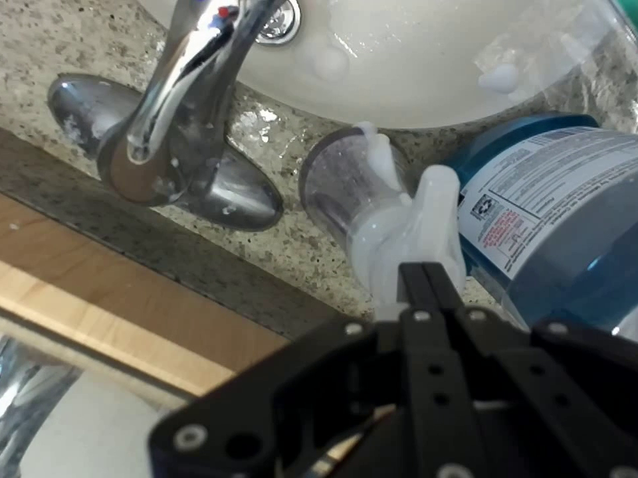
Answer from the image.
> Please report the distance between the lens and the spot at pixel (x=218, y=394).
9.7 centimeters.
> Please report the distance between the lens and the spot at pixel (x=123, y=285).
23.5 centimeters.
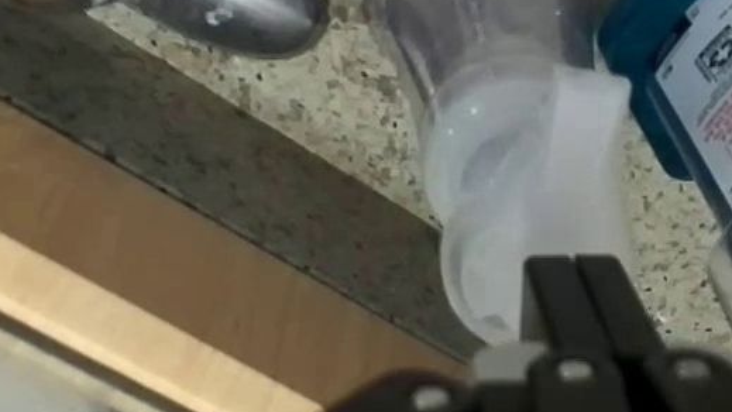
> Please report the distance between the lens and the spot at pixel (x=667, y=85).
29.1 centimeters.
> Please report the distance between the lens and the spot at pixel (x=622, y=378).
12.9 centimeters.
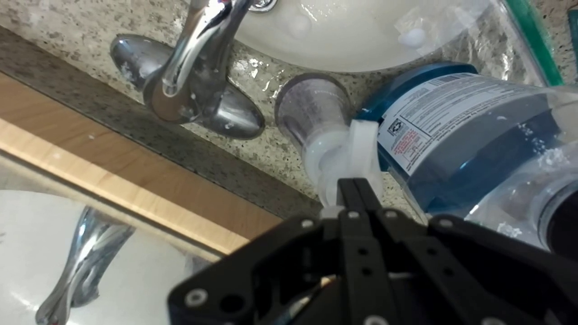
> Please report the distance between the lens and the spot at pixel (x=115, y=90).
32.8 centimeters.
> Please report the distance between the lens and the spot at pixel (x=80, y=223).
27.1 centimeters.
